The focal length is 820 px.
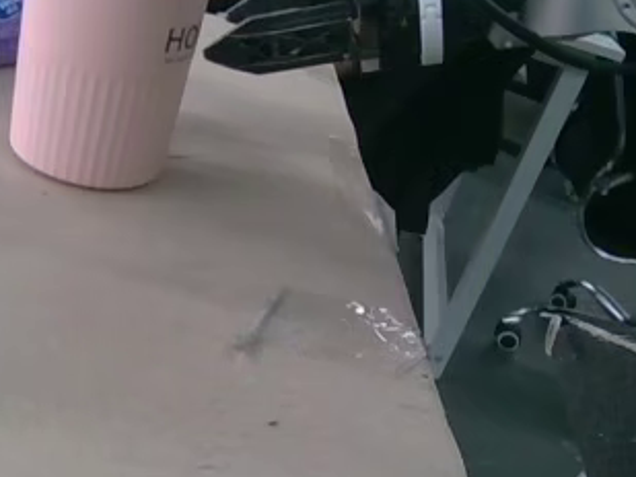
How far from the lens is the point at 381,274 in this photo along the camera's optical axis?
1.210 ft

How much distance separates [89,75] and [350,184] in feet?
0.543

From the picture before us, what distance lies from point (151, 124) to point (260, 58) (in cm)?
8.7

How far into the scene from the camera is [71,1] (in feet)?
1.028

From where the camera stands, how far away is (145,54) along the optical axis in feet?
1.082

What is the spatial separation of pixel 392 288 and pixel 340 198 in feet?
0.264

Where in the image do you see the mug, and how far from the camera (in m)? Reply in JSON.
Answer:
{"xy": [106, 60], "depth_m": 0.326}

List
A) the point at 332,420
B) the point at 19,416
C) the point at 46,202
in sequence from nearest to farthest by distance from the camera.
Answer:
the point at 19,416
the point at 332,420
the point at 46,202

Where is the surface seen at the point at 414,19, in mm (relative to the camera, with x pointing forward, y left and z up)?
(392, -43, 101)

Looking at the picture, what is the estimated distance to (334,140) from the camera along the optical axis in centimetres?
49.8

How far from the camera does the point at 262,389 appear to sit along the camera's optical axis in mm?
271

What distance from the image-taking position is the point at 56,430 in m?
0.222

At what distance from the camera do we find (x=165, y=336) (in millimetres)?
278

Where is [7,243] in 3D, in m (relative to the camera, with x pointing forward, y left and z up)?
(0.296, 0.117, -0.002)

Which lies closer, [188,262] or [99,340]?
[99,340]

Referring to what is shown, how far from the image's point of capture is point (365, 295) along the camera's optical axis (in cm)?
34.9

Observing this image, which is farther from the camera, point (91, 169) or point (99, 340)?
point (91, 169)
